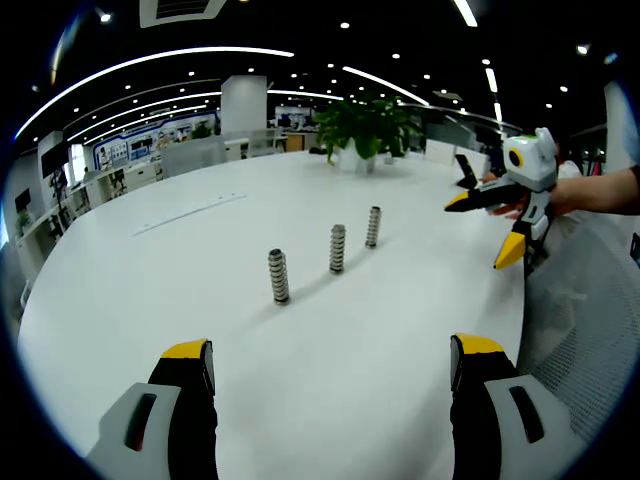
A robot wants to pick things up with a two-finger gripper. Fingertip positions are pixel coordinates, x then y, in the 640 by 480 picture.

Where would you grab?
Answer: [[263, 297], [293, 264]]

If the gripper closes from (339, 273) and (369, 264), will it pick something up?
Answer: No

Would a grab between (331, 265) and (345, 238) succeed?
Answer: Yes

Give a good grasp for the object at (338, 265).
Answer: [[323, 254], [351, 248]]

